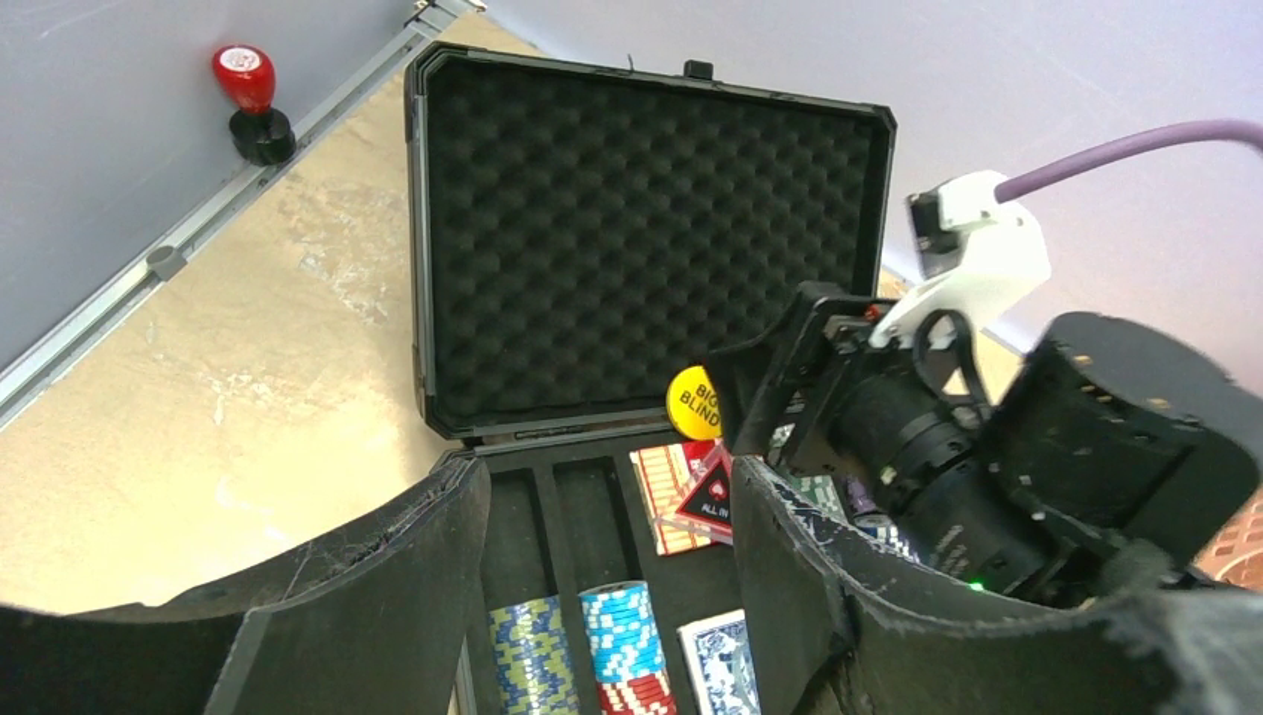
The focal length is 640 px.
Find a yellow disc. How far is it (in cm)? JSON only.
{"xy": [690, 393], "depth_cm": 43.4}
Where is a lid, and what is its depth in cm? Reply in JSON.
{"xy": [638, 200], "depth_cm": 40.6}
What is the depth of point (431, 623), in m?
0.105
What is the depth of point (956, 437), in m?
0.250
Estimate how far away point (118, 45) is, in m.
0.350
